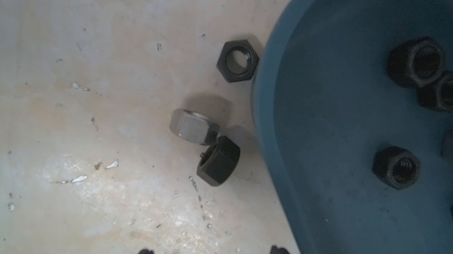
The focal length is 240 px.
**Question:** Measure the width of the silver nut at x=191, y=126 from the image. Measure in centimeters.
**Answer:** 1.6

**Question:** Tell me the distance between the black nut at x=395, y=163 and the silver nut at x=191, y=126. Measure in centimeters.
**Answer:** 12.6

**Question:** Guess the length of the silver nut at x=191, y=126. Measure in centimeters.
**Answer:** 2.8

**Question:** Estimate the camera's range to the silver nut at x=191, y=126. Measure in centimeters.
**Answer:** 13.5

